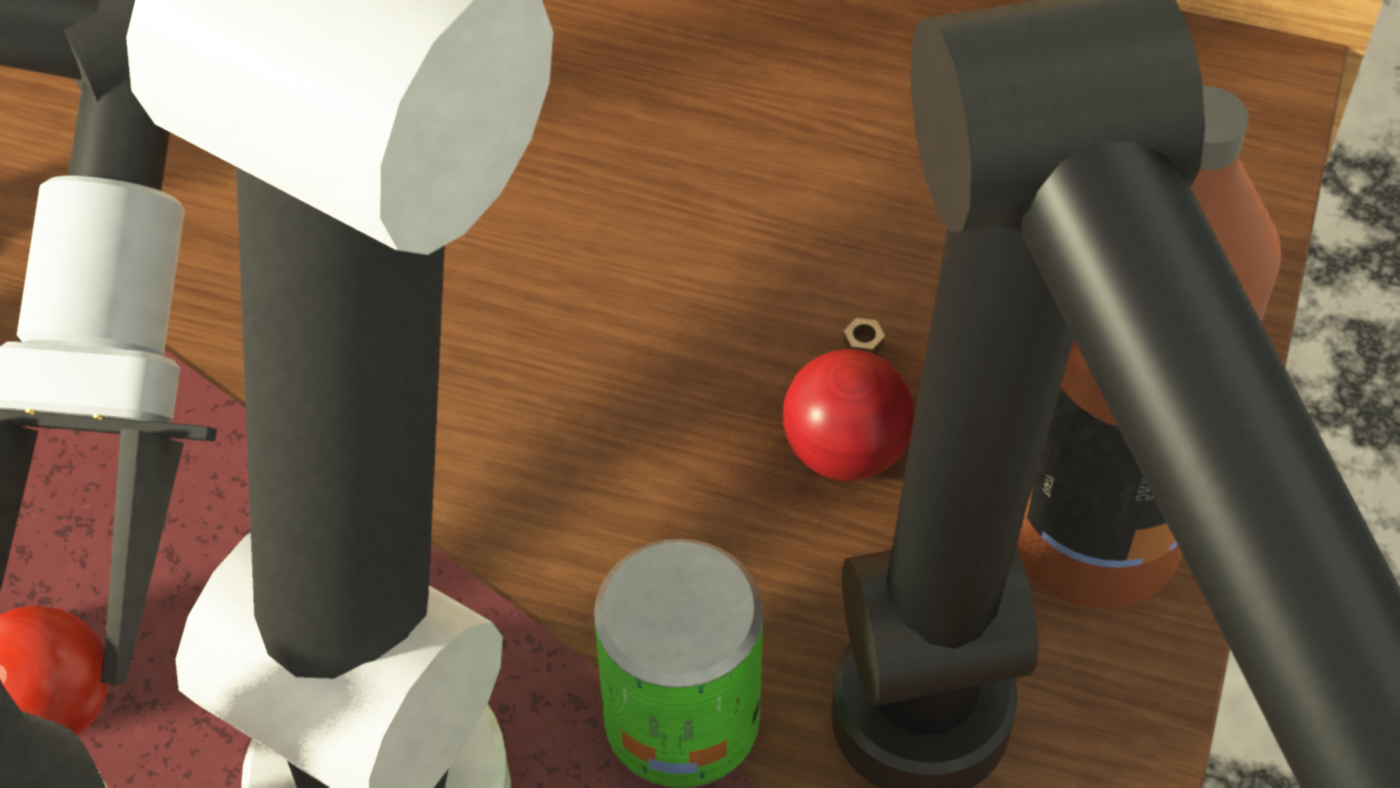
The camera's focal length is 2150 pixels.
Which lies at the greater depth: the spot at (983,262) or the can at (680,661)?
can at (680,661)
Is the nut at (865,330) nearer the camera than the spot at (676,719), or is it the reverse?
spot at (676,719)
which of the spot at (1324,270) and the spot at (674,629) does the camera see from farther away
spot at (1324,270)
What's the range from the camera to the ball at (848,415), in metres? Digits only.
1.062
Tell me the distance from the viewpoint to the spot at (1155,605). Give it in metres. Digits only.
1.068
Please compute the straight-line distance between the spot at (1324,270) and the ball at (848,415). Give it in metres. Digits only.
1.231
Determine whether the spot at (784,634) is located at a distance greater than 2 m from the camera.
No
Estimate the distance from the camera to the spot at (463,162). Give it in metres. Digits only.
0.684
